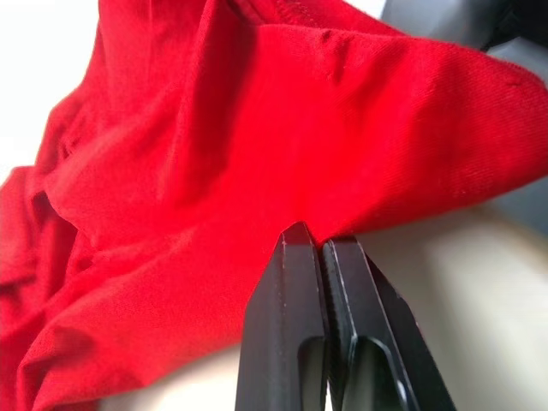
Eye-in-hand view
depth of the point at (48, 367): 136 millimetres
spatial distance the point at (251, 218) to the point at (289, 60): 53 millimetres
the point at (449, 260)/the point at (138, 119) closer to camera: the point at (449, 260)
the point at (251, 218) camera depth: 109 millimetres
the point at (131, 294) z distance from camera: 116 millimetres
